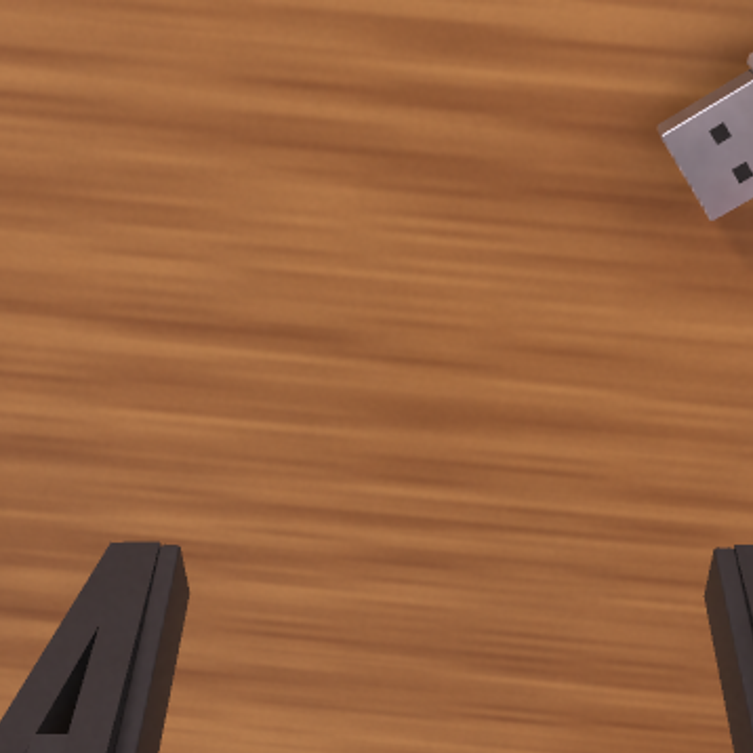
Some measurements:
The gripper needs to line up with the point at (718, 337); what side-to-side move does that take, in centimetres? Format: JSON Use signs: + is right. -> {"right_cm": 3.4}
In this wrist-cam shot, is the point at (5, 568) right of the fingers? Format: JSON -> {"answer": false}
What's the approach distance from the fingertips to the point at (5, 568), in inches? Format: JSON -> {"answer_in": 1.7}
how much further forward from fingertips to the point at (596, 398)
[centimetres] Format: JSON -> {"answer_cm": 4.8}
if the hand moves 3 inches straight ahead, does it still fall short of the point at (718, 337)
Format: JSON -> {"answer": false}
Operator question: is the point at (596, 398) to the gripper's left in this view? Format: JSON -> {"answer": false}
